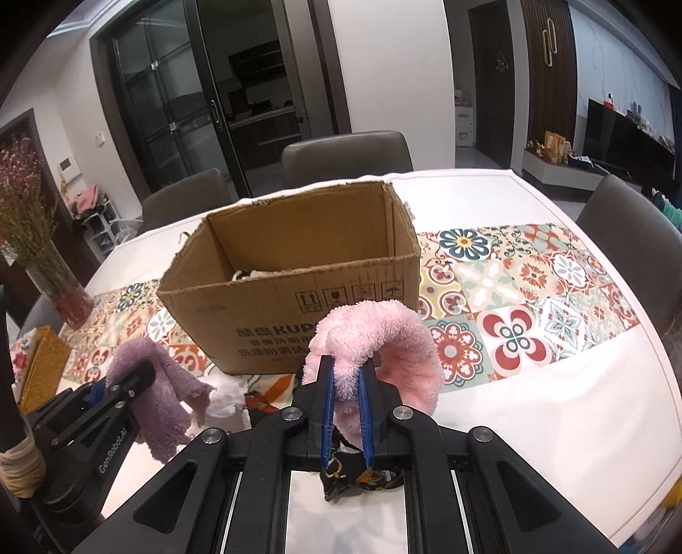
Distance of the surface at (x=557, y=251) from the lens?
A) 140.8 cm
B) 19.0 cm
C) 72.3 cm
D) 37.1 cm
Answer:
D
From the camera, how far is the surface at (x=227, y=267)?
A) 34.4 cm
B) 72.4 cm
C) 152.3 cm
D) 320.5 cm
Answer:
A
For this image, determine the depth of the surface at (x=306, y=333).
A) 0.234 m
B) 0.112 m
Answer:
A
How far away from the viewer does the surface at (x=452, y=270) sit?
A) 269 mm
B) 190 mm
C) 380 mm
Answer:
C
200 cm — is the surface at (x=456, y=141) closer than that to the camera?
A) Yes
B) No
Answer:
B
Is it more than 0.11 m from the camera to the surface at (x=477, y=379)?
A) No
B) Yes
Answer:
B
